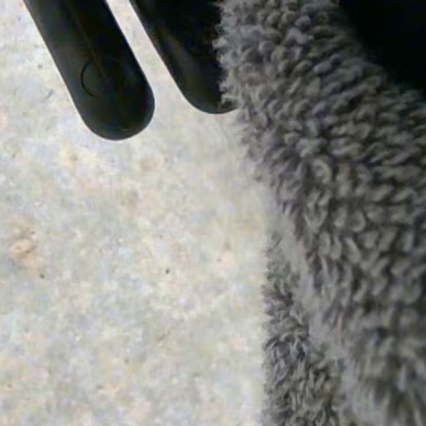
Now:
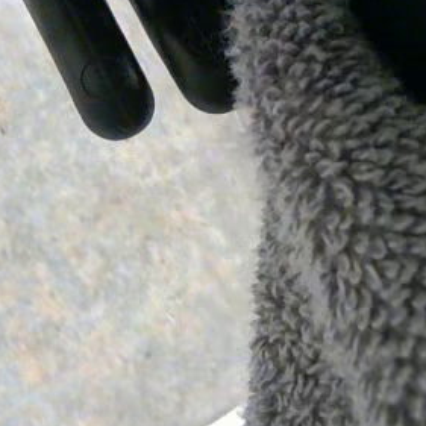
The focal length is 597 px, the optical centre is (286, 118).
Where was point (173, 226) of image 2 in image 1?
[220, 359]
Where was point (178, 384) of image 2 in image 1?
out of view
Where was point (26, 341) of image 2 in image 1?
out of view
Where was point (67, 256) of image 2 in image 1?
[113, 404]
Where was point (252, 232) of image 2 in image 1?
hidden
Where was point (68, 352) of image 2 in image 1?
out of view
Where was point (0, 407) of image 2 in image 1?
out of view
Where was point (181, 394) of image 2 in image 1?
out of view
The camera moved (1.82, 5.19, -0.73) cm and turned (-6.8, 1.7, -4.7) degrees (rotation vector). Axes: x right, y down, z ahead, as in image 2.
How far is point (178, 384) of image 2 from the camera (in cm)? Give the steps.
Match in image 1: out of view, so can't triangulate
Estimated depth: about 63.4 cm
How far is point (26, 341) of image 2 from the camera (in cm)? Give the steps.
Match in image 1: out of view, so can't triangulate
Estimated depth: about 59.0 cm
